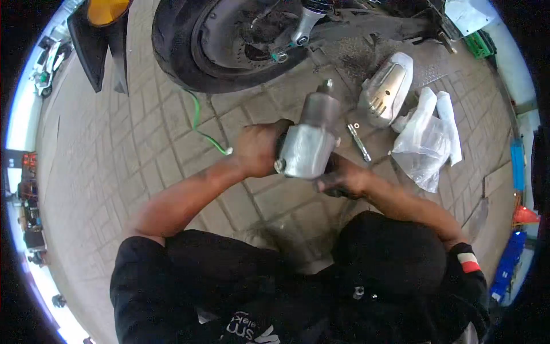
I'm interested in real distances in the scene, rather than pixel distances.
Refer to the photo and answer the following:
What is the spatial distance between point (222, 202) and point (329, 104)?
0.498 m

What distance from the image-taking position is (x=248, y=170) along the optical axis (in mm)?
282

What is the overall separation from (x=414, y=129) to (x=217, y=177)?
2.133 feet

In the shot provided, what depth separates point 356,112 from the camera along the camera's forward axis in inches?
23.46

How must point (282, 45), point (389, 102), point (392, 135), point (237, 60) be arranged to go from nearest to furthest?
point (282, 45) < point (237, 60) < point (389, 102) < point (392, 135)

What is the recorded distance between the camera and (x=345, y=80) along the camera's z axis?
586 mm

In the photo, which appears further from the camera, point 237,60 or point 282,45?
point 237,60

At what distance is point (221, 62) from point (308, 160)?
1.030ft

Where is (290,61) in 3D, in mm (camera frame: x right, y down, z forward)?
(48, -358, 502)

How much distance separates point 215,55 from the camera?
319 mm

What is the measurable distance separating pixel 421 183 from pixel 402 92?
371 millimetres

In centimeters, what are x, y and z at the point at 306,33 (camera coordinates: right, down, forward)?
(5.5, -24.8, 24.5)

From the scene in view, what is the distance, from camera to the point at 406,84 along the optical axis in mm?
520

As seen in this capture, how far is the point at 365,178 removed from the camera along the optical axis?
27.8 cm

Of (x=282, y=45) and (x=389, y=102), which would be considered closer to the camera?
(x=282, y=45)

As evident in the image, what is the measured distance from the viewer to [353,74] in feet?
1.896

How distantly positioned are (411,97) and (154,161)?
3.828 feet

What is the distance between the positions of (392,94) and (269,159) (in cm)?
54.9

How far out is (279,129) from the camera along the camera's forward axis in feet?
0.968

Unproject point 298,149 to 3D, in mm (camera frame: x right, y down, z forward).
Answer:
(32, -31, 262)

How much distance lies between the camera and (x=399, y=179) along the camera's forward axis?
0.555 meters

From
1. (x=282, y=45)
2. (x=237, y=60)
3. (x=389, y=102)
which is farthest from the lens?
(x=389, y=102)
